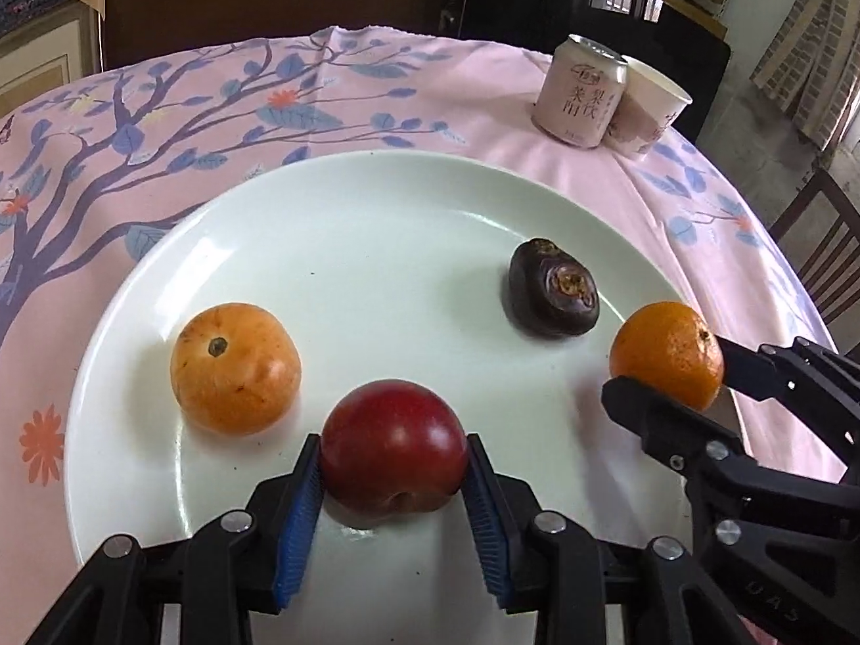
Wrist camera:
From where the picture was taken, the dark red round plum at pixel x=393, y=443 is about 4 in away.
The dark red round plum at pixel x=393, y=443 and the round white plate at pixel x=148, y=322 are 4 in apart.
